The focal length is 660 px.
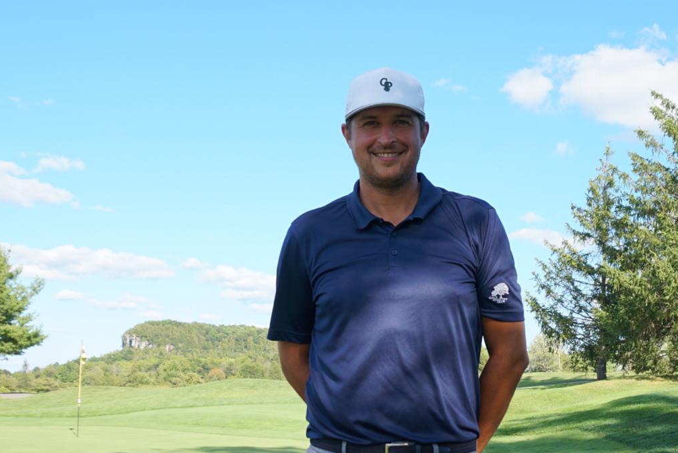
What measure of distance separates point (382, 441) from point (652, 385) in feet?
89.2

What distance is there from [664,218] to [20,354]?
31.4 m

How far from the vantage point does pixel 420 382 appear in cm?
200

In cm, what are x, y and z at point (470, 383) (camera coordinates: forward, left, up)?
(212, -42, -50)

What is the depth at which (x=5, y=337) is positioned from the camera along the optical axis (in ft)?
111

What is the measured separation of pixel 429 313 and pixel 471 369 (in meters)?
0.25

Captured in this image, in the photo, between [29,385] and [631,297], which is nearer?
[631,297]

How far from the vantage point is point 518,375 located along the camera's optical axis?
7.37 ft

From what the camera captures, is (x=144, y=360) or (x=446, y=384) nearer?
(x=446, y=384)

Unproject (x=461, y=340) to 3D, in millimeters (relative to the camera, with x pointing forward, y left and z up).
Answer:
(2072, -384, -355)

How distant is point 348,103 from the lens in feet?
7.65

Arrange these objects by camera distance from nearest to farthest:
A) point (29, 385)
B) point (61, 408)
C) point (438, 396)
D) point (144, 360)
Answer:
1. point (438, 396)
2. point (61, 408)
3. point (29, 385)
4. point (144, 360)

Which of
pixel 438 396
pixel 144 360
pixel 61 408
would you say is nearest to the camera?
pixel 438 396

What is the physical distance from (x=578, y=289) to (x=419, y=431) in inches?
1208

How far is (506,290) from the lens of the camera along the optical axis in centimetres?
218

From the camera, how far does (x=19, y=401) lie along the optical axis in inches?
1025

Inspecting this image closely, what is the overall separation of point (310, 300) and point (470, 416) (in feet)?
2.28

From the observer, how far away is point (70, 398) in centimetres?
2609

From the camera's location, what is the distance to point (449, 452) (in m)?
1.98

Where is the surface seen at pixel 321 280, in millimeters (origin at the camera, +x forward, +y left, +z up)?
(2238, 59, -184)

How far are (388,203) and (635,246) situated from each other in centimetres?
2788

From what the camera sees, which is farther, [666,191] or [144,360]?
[144,360]

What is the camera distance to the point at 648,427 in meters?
13.1
